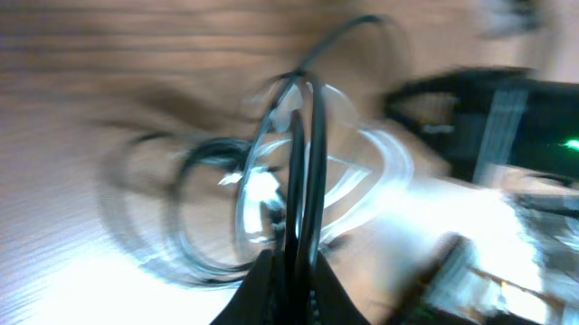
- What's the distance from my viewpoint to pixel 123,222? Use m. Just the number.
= 0.226
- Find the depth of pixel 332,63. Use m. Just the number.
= 0.378
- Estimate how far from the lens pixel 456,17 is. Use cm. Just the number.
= 61.7
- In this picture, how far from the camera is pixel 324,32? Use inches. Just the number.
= 14.7
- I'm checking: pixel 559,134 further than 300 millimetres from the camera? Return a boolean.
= False
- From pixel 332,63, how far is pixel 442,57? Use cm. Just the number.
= 32.0
